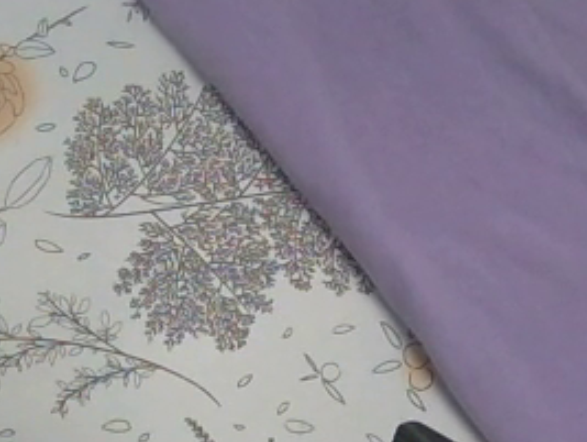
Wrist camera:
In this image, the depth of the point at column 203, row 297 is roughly 27.3 cm.
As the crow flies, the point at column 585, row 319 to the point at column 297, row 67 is 13.4 cm.
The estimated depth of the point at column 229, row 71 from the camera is 28.7 cm.
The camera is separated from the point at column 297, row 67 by 29.5 cm.
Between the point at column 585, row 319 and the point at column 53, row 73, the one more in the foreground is the point at column 53, row 73.
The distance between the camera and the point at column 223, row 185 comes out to 28.2 cm.
